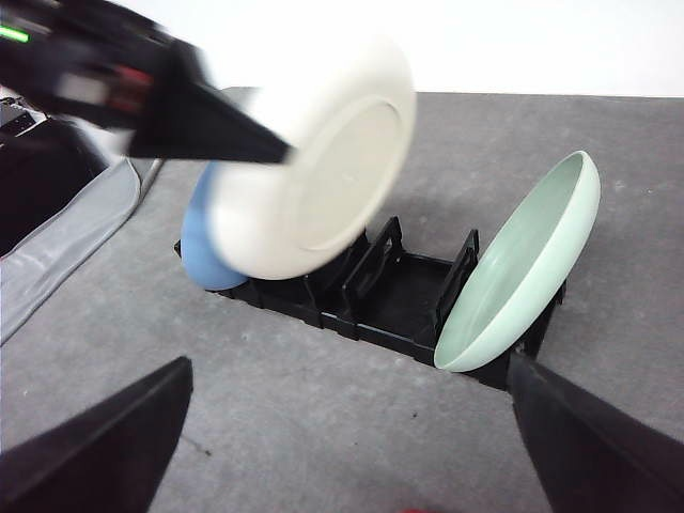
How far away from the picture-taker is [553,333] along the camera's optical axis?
437 millimetres

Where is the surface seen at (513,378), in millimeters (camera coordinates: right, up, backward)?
(41, -31, -122)

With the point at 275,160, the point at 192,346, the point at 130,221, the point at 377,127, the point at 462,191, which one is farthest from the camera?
the point at 130,221

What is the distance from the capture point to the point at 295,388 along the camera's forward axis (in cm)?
47.2

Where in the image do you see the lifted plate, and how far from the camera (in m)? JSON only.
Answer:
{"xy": [322, 161], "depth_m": 0.324}

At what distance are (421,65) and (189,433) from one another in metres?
0.639

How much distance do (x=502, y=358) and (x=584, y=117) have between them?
413 mm

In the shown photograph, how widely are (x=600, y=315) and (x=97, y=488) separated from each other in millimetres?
443

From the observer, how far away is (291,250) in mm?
352

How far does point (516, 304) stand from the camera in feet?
0.970

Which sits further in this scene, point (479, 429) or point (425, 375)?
point (425, 375)

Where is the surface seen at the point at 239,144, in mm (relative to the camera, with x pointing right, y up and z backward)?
(-58, 58, -253)

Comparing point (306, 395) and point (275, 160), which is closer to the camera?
point (275, 160)

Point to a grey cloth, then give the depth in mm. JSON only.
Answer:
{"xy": [65, 246], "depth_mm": 777}

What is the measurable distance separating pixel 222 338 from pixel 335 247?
22.4cm

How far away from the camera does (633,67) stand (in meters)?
0.627

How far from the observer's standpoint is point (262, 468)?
422mm

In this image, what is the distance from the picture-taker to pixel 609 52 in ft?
2.066

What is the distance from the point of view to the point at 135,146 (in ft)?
0.775
